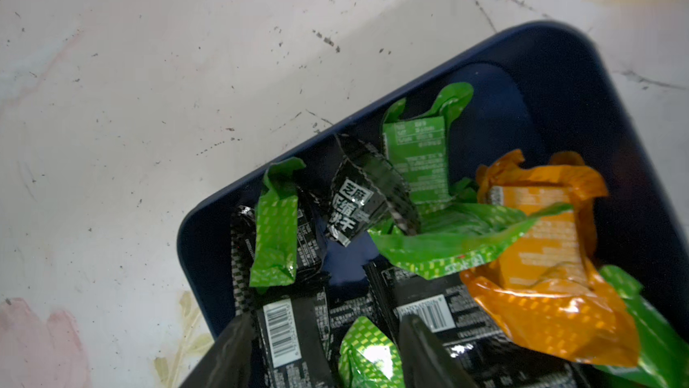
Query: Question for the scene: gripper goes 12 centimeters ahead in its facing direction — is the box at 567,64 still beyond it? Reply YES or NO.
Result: NO
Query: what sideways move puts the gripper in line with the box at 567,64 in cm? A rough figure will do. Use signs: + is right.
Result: 9
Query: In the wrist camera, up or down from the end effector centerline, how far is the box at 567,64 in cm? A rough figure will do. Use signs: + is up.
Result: 8
